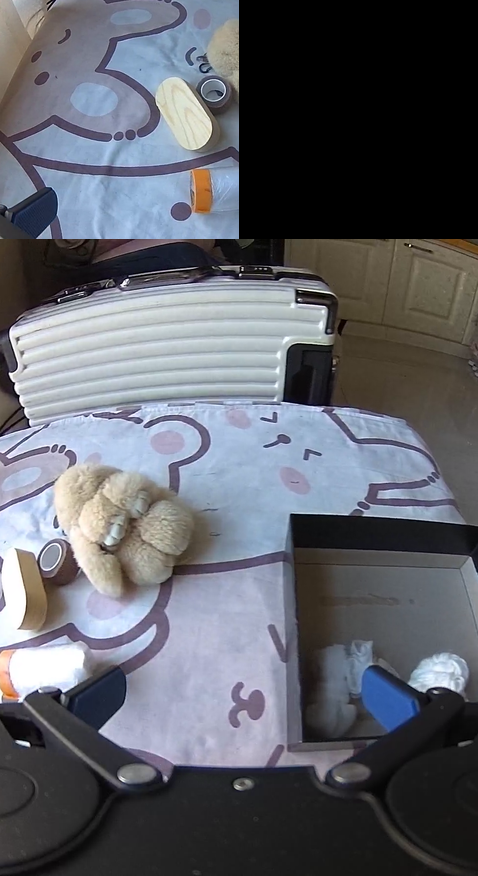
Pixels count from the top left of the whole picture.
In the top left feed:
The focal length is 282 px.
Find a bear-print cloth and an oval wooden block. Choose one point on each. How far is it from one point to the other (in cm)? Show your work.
Bear-print cloth: at (90, 151), depth ≈ 31.7 cm
Oval wooden block: at (186, 119), depth ≈ 29.8 cm
Difference across the image ≈ 11.2 cm
Depth difference = 31.7 - 29.8 = 1.9 cm
Total distance = √(difference across the image² + depth difference²) = √(11.2² + 1.9²) = 11.4 cm
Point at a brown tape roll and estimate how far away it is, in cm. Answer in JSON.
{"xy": [214, 91], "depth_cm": 33.0}
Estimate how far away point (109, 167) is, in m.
0.305
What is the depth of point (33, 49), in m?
0.412
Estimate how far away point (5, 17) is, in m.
0.357
